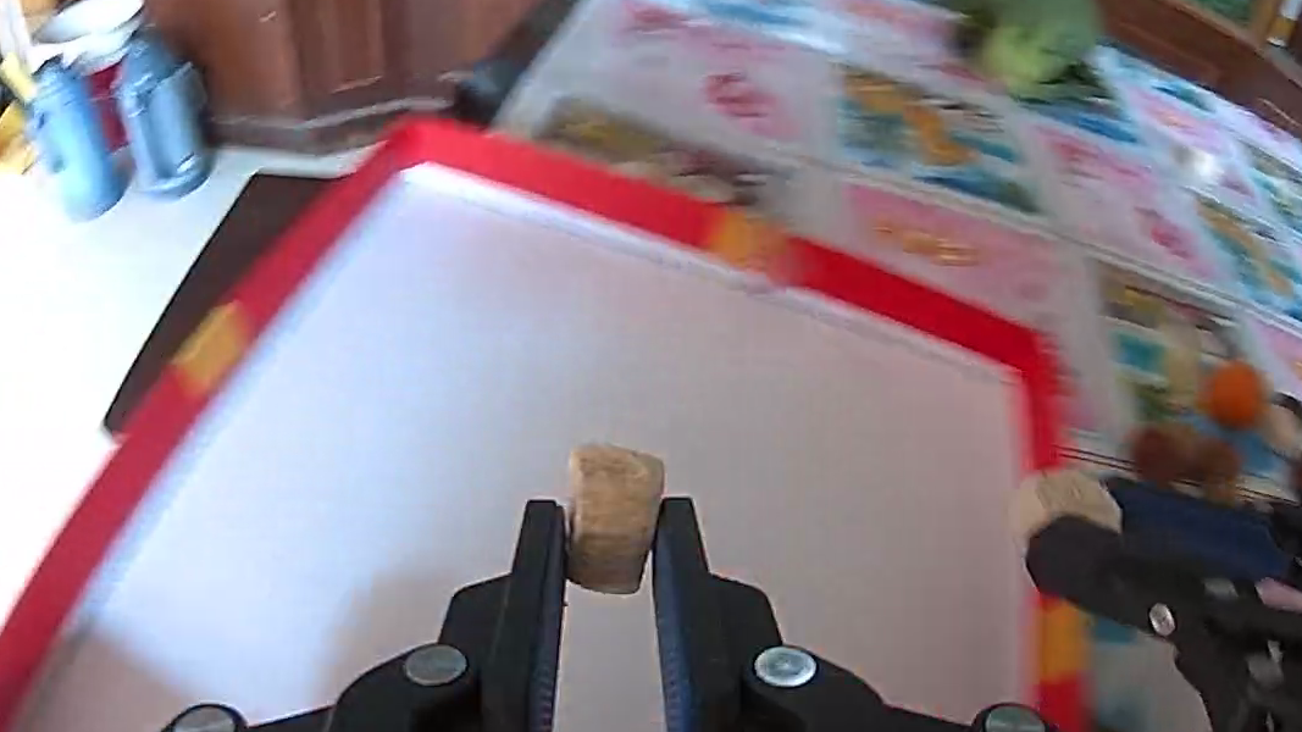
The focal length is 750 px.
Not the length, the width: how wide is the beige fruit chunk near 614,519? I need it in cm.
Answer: 1.4
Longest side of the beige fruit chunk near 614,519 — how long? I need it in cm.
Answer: 2.4
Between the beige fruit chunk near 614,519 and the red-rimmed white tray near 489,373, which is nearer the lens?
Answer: beige fruit chunk
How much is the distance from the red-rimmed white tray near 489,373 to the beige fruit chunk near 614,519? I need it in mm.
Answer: 125
